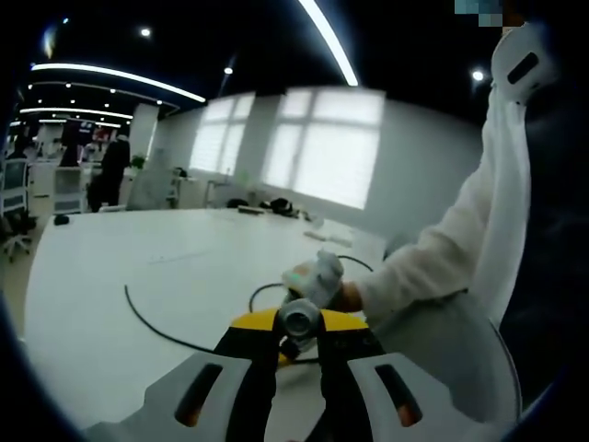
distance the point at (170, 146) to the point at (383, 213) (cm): 531
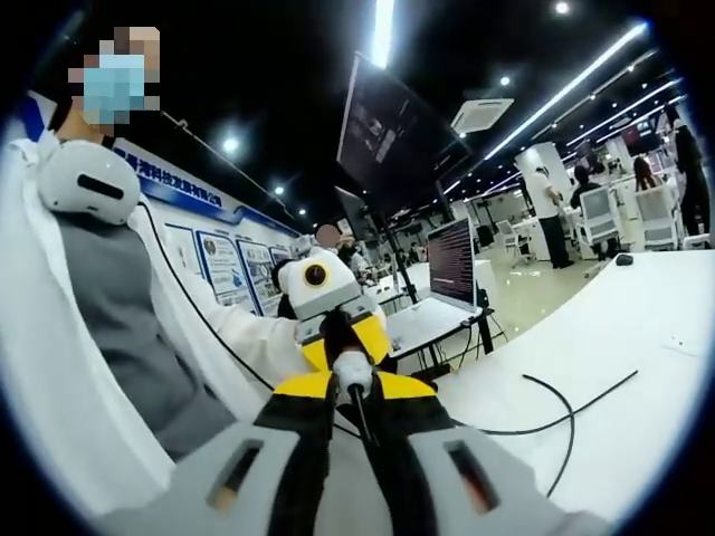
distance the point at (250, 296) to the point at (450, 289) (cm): 218
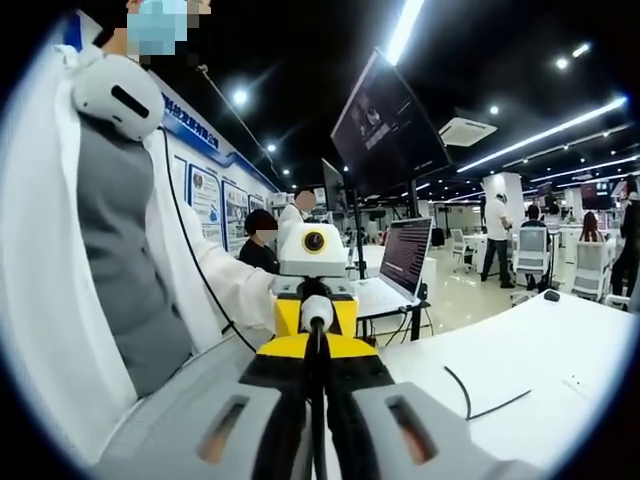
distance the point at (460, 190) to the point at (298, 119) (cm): 463
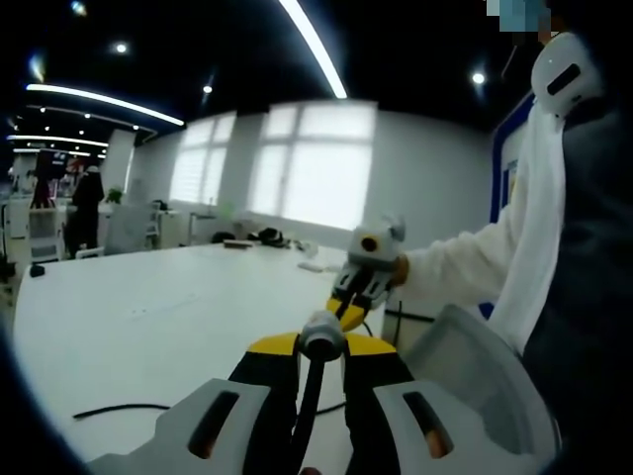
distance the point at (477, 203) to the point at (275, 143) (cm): 284
